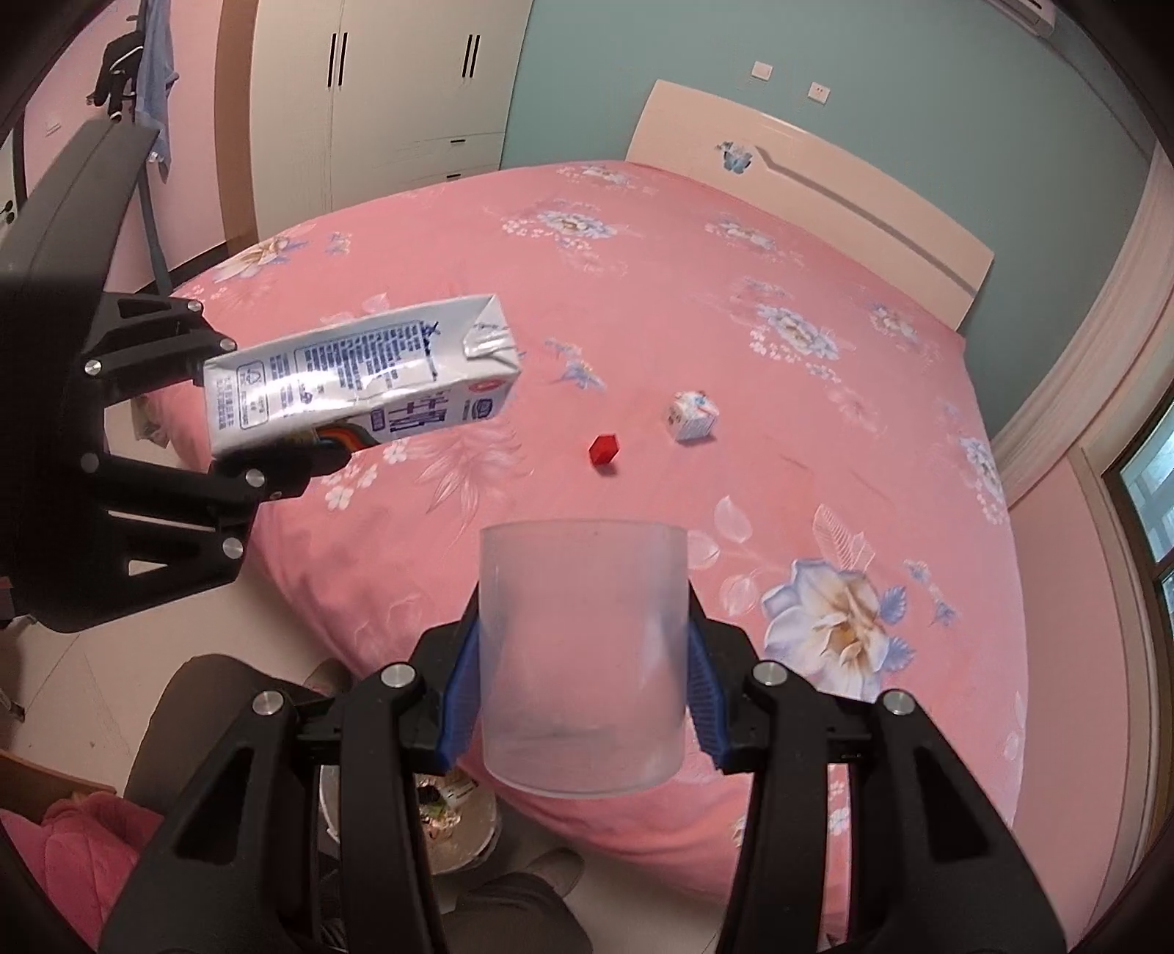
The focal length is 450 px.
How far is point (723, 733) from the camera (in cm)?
6.7
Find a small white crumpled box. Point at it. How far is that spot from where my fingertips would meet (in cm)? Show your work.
Where the fingertips would meet: at (586, 605), depth ≈ 12.9 cm
Small white crumpled box: at (692, 417), depth ≈ 53.8 cm
Ahead = object depth − fingertip depth = 53.8 − 12.9 = 40.9 cm
Right of the fingertips ≈ 13.4 cm
Down from the fingertips ≈ -11.5 cm
Total distance = √(ahead² + right² + down²) = √(40.9² + 13.4² + (-11.5)²) = 44.5 cm
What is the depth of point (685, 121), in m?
1.584
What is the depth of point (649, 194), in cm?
141.7
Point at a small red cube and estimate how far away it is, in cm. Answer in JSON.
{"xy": [604, 448], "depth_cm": 49.2}
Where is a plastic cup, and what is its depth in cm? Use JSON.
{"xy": [584, 646], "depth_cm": 7.9}
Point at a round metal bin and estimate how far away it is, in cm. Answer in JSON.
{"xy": [448, 823], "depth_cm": 60.4}
